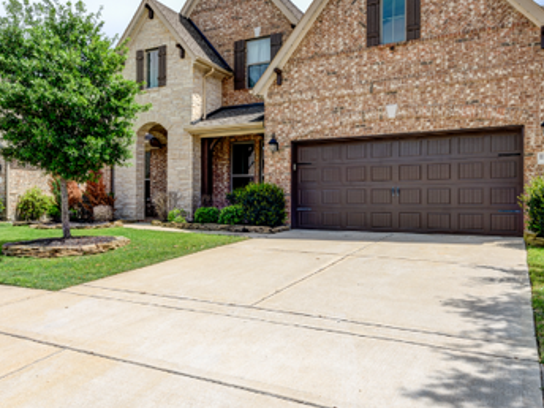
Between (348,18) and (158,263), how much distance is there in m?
8.73

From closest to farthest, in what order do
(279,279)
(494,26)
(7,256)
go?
(279,279)
(7,256)
(494,26)

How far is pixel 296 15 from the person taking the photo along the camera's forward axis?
49.7ft

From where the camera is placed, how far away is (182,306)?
16.4 feet

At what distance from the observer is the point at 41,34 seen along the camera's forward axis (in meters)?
8.45

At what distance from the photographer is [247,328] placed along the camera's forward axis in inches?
167

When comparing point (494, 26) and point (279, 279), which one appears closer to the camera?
point (279, 279)

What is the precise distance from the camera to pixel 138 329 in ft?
13.7

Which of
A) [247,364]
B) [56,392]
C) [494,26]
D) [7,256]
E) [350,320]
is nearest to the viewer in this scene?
[56,392]

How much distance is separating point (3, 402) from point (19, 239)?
944 cm

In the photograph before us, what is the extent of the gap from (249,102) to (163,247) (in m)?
8.11

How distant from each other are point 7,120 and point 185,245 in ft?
14.9

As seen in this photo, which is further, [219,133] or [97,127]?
[219,133]

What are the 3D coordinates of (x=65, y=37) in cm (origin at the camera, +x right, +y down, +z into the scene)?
(-448, -361, 895)

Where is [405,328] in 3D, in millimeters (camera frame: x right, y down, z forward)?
(1281, 1204, 4292)

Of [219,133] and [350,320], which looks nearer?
[350,320]

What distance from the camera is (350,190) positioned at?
40.4ft

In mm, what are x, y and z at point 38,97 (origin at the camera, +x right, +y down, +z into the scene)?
(-4573, -2086, 8065)

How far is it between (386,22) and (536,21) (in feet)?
11.3

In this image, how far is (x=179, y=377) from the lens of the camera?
3164mm

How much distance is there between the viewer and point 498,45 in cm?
1066

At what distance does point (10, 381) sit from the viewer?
9.99ft

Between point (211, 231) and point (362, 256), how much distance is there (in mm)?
5675
